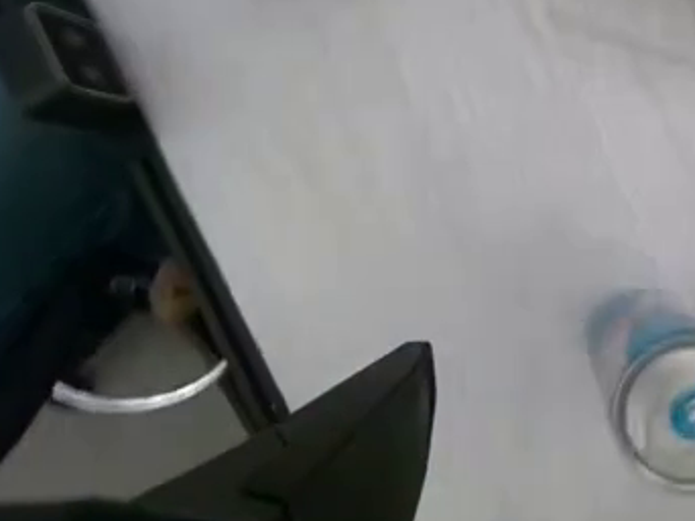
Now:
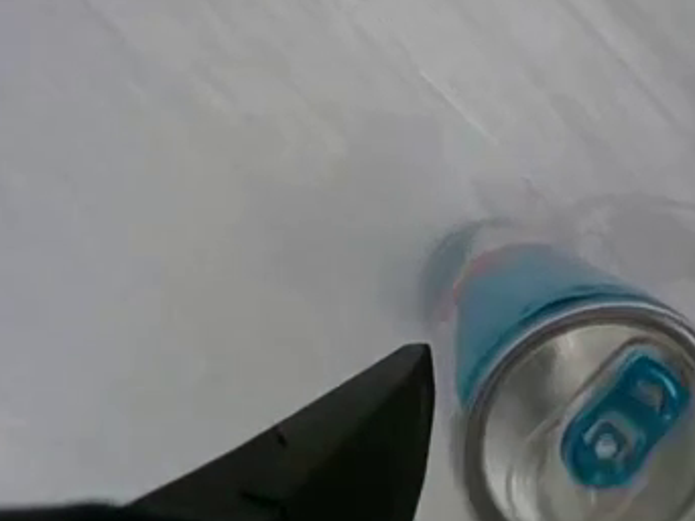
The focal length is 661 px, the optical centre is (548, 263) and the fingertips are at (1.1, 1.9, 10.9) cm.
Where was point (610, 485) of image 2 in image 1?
[690, 438]
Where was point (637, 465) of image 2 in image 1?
out of view
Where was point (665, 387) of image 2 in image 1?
out of view
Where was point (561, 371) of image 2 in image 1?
[682, 369]
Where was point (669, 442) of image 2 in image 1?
out of view
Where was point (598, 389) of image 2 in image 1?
out of view
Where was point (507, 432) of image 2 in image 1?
[642, 393]
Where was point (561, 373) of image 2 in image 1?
[682, 370]
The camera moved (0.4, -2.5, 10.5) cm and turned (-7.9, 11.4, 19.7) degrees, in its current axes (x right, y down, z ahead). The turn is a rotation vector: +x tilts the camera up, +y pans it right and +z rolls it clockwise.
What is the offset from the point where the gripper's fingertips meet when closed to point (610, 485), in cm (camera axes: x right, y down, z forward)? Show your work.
Match in image 1: (690, 438)
Lens distortion: small
Without the rotation = (690, 438) rotated by (7.9, -11.4, -19.7) degrees = (590, 308)
Shift in y = 308 - 485 = -177 px
Pixels from centre = 308 - 263 = 45 px
Depth = (focal length * move down - pixels from centre * move ahead) / shift = (661 * (-2.5) - 45 * 10.5) / (-177) = (-1652.5 - 472.5) / (-177) = -2125 / (-177) = 12.0 cm
Right of the camera = (x - centre x) * depth / focal length = (610 - 548) * 12.0 / 661 = 1.1 cm
Down from the camera = (y - centre y) * depth / focal length = (485 - 263) * 12.0 / 661 = 4.0 cm
From the fingertips = (right, down, depth) - fingertips = (1.1, 4.0, 12.0) - (1.1, 1.9, 10.9) = (0.0, 2.1, 1.1) cm
Between the fingers? no
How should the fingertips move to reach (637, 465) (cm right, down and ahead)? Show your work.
Match in image 1: out of view, so can't triangulate
Depth ≈ 12.1 cm
Right of the camera = (x - centre x) * depth / focal length = (637 - 548) * 12.1 / 661 = 1.6 cm
Down from the camera = (y - centre y) * depth / focal length = (465 - 263) * 12.1 / 661 = 3.7 cm
From the fingertips = (right, down, depth) - fingertips = (1.6, 3.7, 12.1) - (1.1, 1.9, 10.9) = (0.5, 1.8, 1.2) cm
Between the fingers? no
